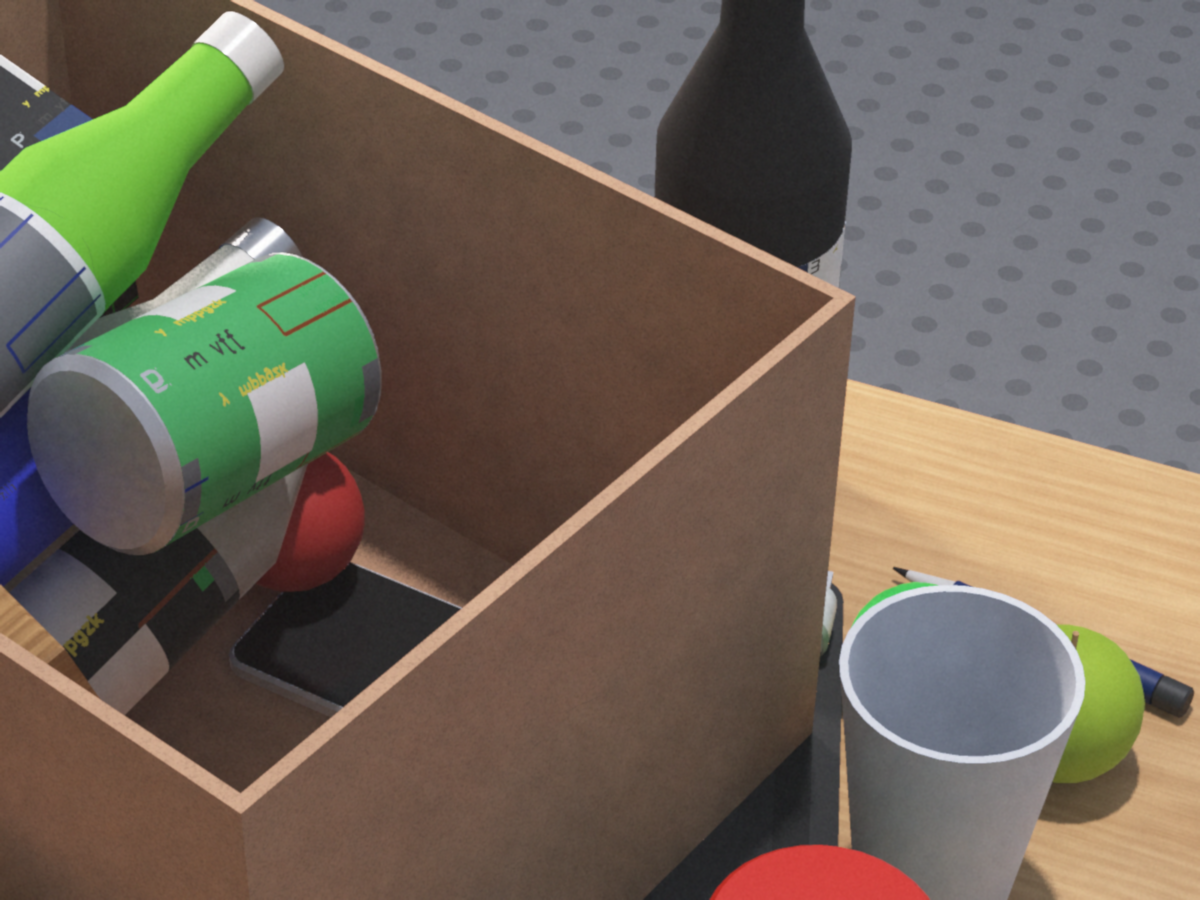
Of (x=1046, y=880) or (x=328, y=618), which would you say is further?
(x=328, y=618)

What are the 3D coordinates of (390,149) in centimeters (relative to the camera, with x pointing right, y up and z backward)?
(-8.0, 11.5, -107.8)

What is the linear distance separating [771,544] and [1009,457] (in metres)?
0.268

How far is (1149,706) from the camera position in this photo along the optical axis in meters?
1.127

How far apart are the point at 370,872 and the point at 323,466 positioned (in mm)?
287

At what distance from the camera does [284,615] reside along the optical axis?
1.137 metres

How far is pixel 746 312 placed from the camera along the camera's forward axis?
0.995 m

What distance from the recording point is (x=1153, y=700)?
44.09 inches

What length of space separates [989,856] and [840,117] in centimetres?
28.7

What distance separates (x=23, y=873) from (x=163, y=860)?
0.093 metres

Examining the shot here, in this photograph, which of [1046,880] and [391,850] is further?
[1046,880]

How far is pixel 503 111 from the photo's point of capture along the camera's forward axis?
8.524 ft

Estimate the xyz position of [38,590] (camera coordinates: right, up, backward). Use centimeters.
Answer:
(-20.5, -5.1, -102.7)

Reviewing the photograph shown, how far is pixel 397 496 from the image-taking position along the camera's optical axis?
120.2cm

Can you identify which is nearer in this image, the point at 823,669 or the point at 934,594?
the point at 934,594

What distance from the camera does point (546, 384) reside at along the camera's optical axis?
1093 mm

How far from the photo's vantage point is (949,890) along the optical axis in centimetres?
101.8
